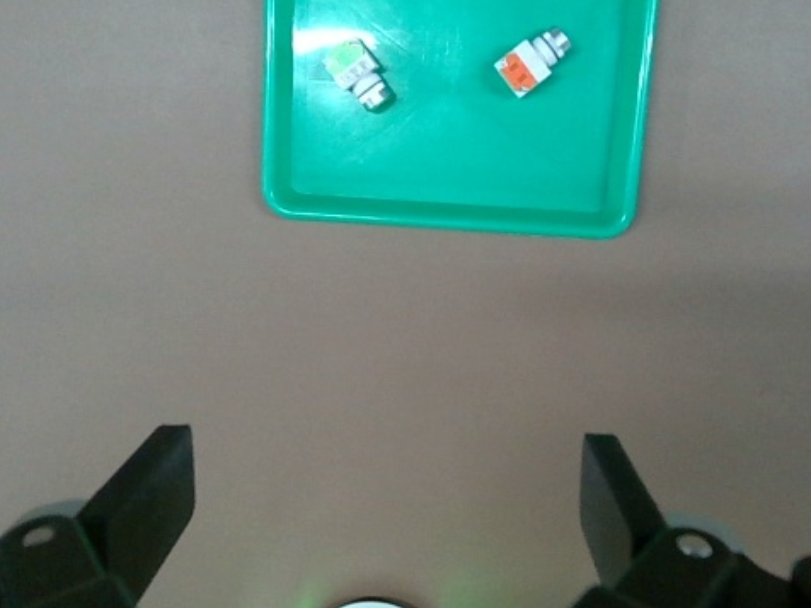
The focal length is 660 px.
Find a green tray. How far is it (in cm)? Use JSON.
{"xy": [460, 166], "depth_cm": 61.3}
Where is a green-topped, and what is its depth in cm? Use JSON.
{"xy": [358, 74], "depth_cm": 57.5}
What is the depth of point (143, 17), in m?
0.601
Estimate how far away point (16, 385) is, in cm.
67.0
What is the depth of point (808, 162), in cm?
59.8
